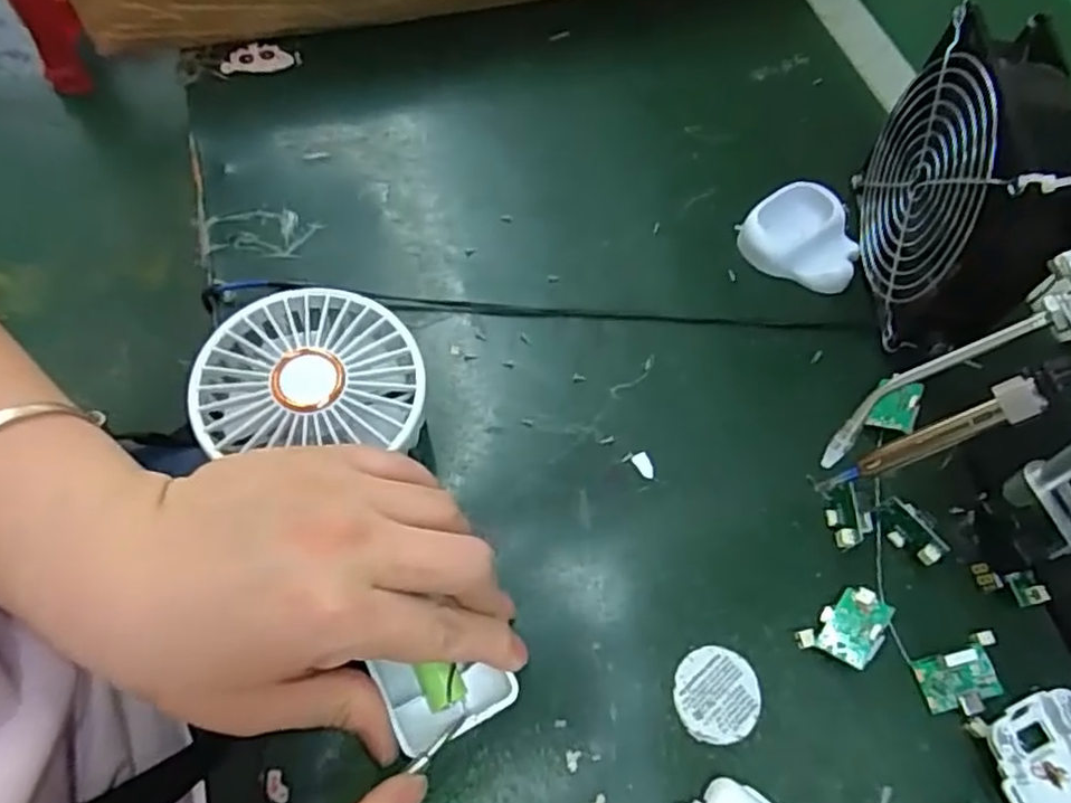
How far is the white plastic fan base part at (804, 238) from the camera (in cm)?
39.9
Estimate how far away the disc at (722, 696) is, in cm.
28.2
